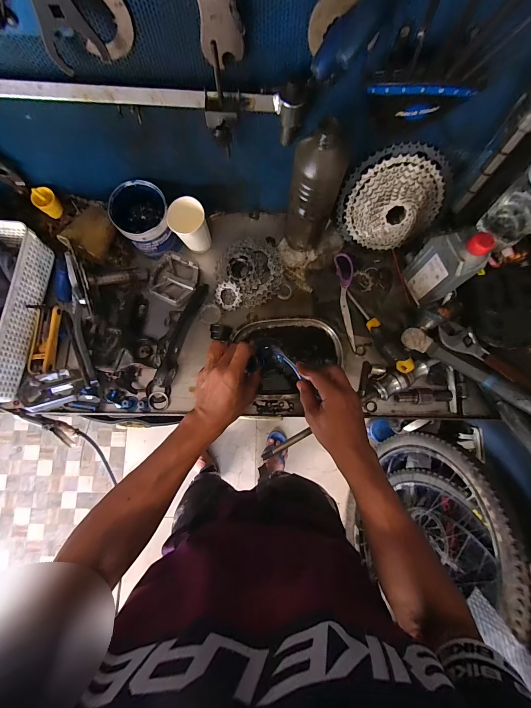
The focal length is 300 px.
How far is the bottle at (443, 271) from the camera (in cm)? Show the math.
Edge pixels: (409, 292), (488, 233)
Physical size ≈ 16.9 cm
Size in the image = sqrt((488 - 409)^2 + (292 - 233)^2) = 99 px
Depth = focal length * physical size / size in the image = 300 * 16.9 / 99 = 51.2 cm
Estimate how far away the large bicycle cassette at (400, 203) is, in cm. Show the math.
Edge pixels: (338, 197), (445, 197)
Physical size ≈ 19.0 cm
Size in the image = 445 - 338 = 107 px
Depth = focal length * physical size / size in the image = 300 * 19.0 / 107 = 53.3 cm
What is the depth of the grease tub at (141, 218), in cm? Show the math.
Edge pixels: (131, 180), (150, 256)
Physical size ≈ 15.2 cm
Size in the image = sqrt((150 - 131)^2 + (256 - 180)^2) = 78 px
Depth = focal length * physical size / size in the image = 300 * 15.2 / 78 = 58.5 cm
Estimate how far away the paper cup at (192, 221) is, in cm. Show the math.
Edge pixels: (183, 196), (197, 253)
Physical size ≈ 11.3 cm
Size in the image = sqrt((197 - 183)^2 + (253 - 196)^2) = 59 px
Depth = focal length * physical size / size in the image = 300 * 11.3 / 59 = 57.5 cm
